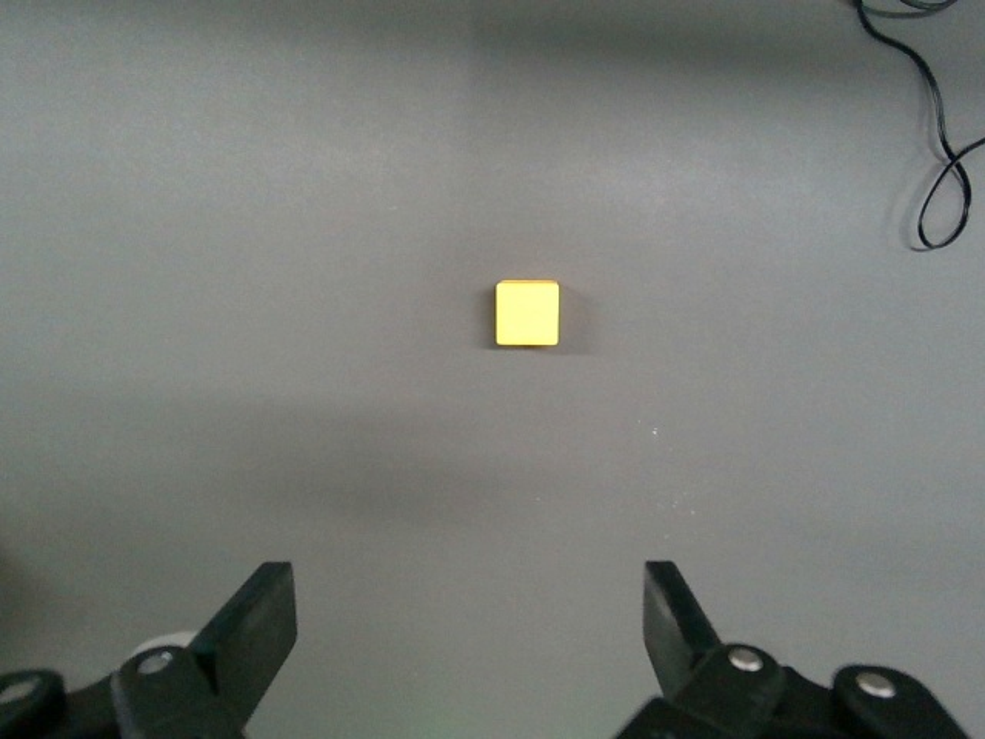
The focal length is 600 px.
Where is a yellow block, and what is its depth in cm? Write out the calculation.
Location: (528, 304)
Endpoints: (527, 280), (527, 345)
Apparent size = 345 − 280 = 65 px
Actual size ≈ 5.2 cm
Distance = focal length × actual size / apparent size = 600 × 5.2 / 65 = 48.0 cm
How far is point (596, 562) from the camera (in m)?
0.580
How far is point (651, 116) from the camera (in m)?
0.500
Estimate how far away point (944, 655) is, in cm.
57.7
